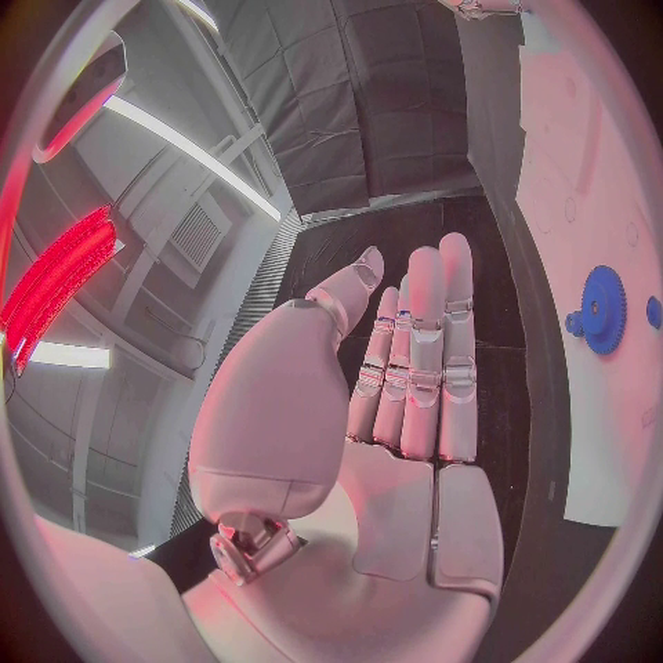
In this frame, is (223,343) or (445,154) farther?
(223,343)

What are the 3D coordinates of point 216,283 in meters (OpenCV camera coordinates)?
(-1.152, -0.382, 1.569)

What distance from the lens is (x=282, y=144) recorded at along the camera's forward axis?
1006 mm

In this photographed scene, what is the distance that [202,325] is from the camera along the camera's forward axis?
4.645 feet

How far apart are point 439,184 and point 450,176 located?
0.307 feet

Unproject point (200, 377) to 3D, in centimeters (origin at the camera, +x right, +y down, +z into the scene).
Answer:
(-104.1, 27.9, 121.2)

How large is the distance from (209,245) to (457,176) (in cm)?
214.8

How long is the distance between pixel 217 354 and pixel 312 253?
0.932 metres

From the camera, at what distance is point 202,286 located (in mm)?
1509

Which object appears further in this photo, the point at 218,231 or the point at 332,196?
the point at 218,231

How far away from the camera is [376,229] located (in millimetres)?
1064

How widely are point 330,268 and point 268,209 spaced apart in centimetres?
99.3

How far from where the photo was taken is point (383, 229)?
3.414ft

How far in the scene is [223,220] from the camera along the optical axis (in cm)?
159.3

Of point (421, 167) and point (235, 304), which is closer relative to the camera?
point (421, 167)

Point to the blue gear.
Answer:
(602, 308)

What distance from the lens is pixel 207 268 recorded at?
155.7 centimetres

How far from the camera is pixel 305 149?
3.338ft
